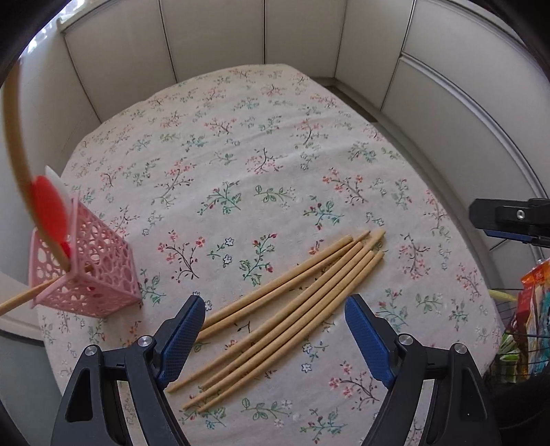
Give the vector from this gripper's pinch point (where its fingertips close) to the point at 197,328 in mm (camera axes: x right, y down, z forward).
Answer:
(-40, 11, -33)

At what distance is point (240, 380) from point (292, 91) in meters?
0.463

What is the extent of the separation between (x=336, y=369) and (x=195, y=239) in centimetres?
18.5

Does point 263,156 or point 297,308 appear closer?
point 297,308

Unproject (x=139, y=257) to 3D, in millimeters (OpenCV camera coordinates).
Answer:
(-148, 18, 195)

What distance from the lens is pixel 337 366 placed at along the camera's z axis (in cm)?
16.0

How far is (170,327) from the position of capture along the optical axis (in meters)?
0.079

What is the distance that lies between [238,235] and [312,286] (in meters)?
0.088

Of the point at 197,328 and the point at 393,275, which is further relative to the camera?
the point at 393,275

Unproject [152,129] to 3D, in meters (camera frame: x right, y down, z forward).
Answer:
(-0.222, -0.201, 0.295)

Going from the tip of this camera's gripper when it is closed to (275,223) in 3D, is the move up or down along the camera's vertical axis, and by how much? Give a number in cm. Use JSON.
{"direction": "up", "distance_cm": 5.3}

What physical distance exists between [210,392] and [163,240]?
0.522 feet

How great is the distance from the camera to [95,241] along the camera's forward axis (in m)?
0.126

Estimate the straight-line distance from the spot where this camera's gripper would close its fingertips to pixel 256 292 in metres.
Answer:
0.056

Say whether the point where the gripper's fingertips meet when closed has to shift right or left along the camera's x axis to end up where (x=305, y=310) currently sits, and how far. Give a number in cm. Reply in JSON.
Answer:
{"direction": "right", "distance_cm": 2.6}

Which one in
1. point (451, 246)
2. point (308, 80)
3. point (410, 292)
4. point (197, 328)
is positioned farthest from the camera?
point (308, 80)

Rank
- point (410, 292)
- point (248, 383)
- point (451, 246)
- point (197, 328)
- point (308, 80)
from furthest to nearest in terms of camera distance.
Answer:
point (308, 80) > point (451, 246) > point (410, 292) > point (248, 383) > point (197, 328)

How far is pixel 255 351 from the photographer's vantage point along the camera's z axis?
16.2 centimetres

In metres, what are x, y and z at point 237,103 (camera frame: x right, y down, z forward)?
(-0.070, -0.250, 0.320)

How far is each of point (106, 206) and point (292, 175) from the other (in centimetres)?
26.2

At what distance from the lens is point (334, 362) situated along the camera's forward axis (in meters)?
0.162

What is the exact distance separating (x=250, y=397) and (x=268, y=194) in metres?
0.207

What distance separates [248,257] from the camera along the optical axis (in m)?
0.200

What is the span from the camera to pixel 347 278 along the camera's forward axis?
18.8 centimetres

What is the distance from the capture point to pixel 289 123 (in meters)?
0.293

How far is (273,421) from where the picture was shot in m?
0.136

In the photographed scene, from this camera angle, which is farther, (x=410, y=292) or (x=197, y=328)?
(x=410, y=292)
